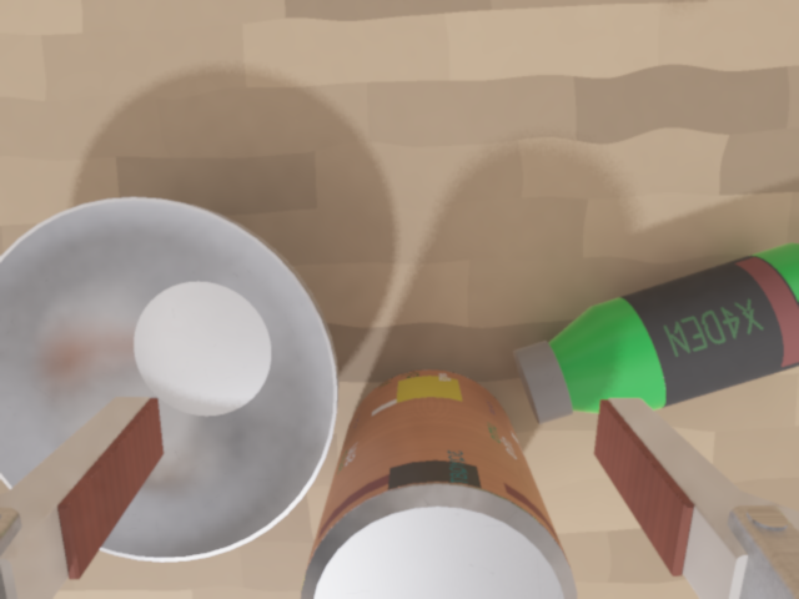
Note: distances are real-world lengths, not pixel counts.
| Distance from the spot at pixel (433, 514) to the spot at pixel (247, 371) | 132 mm |
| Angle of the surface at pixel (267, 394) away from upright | 54° |
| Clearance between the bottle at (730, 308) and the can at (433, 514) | 10 mm |
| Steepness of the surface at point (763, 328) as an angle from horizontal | 7° |
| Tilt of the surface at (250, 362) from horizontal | 0° |
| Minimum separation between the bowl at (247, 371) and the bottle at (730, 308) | 68 mm |
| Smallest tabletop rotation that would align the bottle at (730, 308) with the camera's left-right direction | 19° |
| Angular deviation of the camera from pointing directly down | 10° |
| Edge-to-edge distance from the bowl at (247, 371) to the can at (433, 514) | 5 mm |
